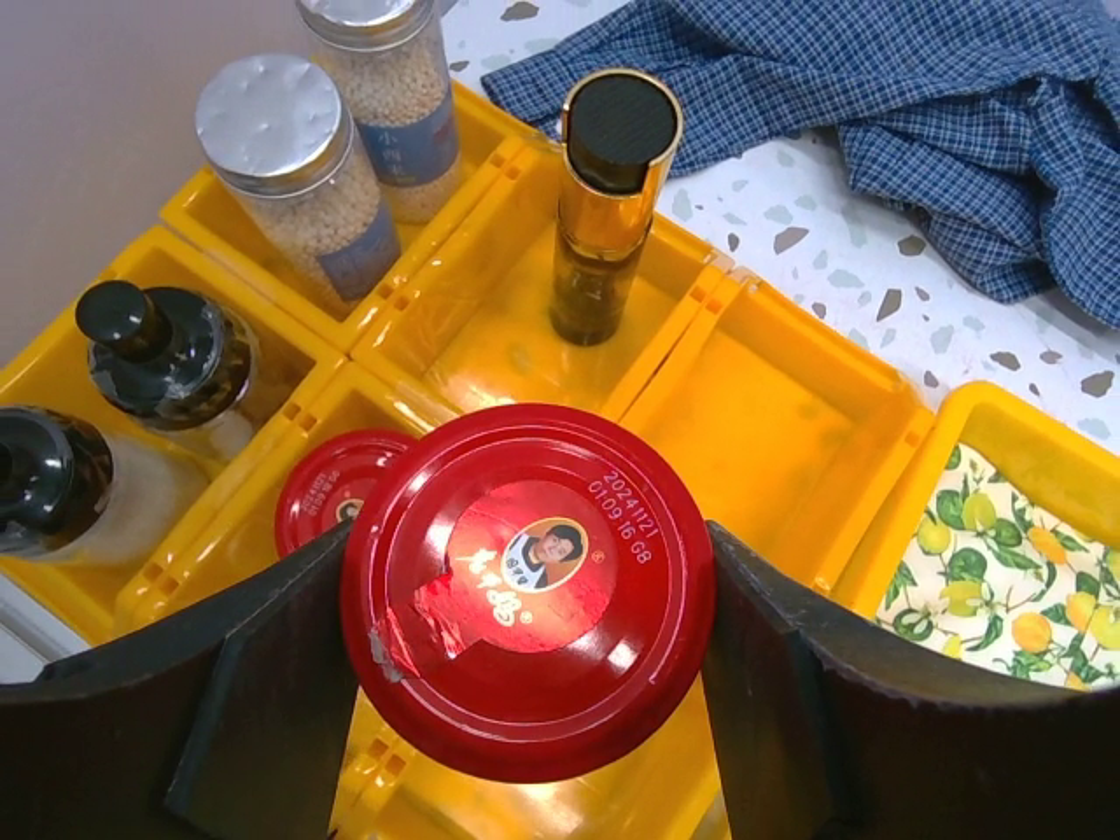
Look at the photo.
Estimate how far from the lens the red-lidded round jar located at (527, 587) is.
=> around 0.112 m
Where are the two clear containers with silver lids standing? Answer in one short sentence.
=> They are standing next to each other in a yellow compartment.
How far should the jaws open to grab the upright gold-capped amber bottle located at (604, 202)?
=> around 0.041 m
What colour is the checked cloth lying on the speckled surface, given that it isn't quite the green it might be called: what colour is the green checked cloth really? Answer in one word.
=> Blue
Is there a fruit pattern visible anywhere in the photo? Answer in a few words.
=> Yes, there is.
